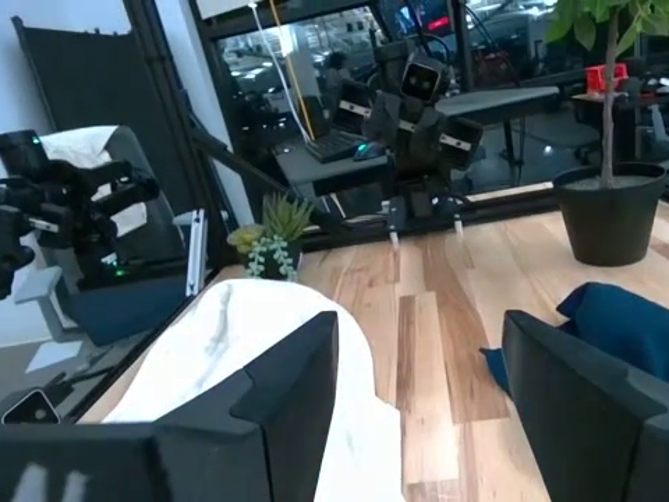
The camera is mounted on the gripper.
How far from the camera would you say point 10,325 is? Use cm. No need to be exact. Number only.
309
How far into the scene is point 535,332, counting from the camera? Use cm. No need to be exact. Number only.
9
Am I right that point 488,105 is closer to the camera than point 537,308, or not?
no
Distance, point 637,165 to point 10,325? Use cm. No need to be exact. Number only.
358
